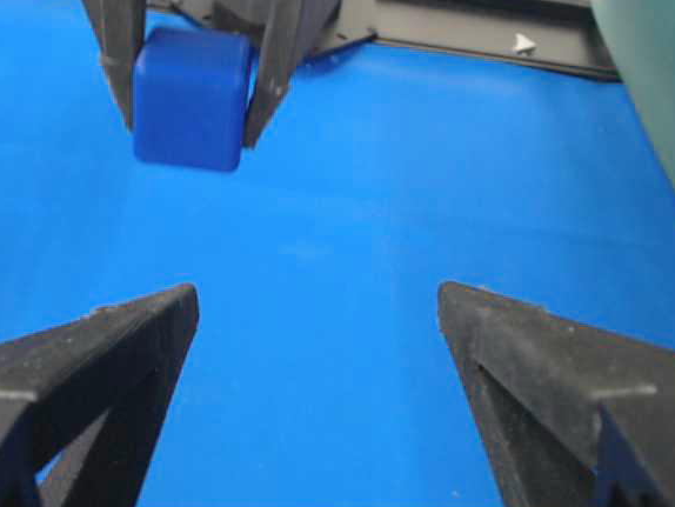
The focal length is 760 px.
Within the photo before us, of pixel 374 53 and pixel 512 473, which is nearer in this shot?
pixel 512 473

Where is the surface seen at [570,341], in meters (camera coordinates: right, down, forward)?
(0.032, 0.012, 0.107)

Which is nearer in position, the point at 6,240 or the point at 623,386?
the point at 623,386

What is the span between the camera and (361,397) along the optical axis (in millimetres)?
462

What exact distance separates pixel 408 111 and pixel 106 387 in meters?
0.612

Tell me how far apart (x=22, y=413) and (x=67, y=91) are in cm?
58.7

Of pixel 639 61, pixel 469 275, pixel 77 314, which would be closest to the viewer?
pixel 77 314

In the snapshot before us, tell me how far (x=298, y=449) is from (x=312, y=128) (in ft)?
1.023

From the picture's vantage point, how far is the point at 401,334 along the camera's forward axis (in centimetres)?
50.5

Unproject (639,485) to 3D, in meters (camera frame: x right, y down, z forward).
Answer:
(0.031, 0.024, 0.078)

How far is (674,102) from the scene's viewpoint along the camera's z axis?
712 millimetres

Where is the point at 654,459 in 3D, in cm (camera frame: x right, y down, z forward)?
(3.2, 2.1, 7.8)

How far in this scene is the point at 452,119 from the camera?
698mm

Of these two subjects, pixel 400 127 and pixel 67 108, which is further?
pixel 400 127

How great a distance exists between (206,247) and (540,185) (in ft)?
0.975

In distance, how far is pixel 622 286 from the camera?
58.4 cm

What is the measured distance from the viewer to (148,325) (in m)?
0.126

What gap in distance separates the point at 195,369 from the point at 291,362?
5.8 cm

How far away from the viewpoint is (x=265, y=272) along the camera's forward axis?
1.706 ft

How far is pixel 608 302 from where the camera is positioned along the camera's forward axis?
568 mm

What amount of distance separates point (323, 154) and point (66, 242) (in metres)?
0.223

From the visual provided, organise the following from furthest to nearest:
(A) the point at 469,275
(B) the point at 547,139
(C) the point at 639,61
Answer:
1. (C) the point at 639,61
2. (B) the point at 547,139
3. (A) the point at 469,275

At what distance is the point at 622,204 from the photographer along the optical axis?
65.6cm
